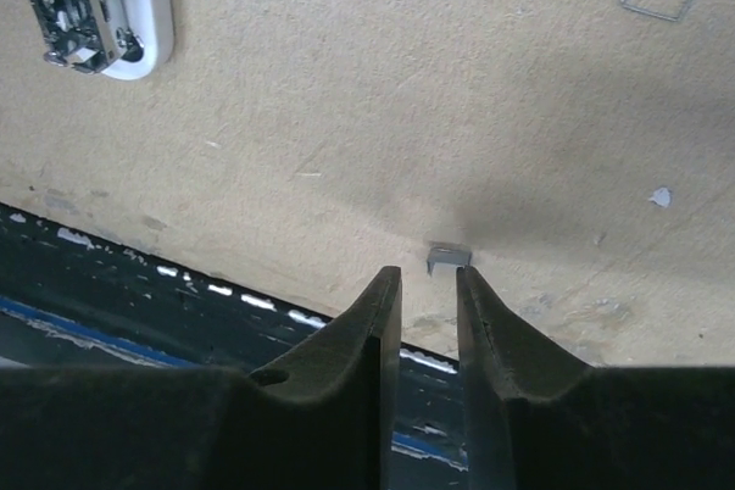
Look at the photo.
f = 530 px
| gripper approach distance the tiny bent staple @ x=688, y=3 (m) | 0.019 |
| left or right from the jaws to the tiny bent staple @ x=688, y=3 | right |
